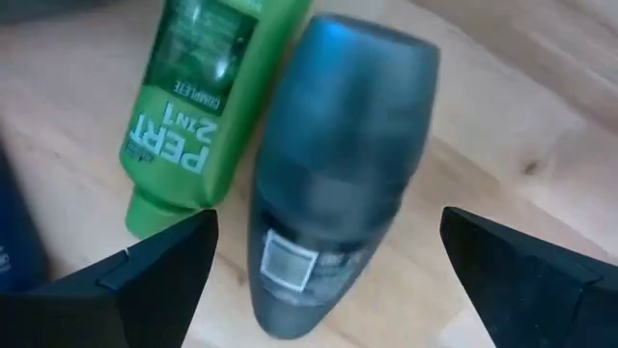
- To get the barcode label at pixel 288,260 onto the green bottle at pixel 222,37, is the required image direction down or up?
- Up
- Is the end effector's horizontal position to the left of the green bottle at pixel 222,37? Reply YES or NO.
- NO
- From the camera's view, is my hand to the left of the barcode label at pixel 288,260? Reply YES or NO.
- NO
